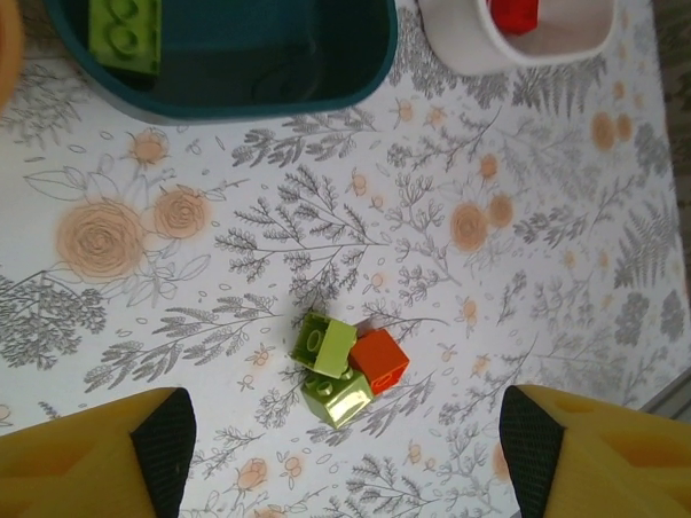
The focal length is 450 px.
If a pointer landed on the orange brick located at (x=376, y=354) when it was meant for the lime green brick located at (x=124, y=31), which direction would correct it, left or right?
Left

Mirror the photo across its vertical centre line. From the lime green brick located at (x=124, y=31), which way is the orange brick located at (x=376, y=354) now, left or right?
Left

